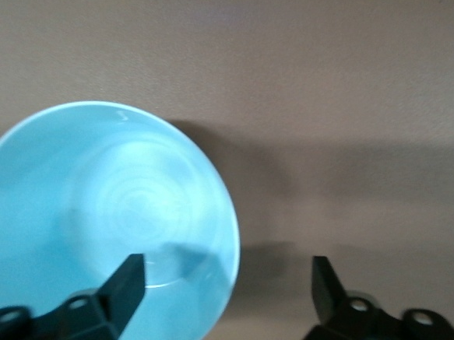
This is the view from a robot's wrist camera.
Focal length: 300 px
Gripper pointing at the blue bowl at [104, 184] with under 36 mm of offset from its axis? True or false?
False
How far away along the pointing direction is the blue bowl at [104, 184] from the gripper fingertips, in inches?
0.2 in or so.
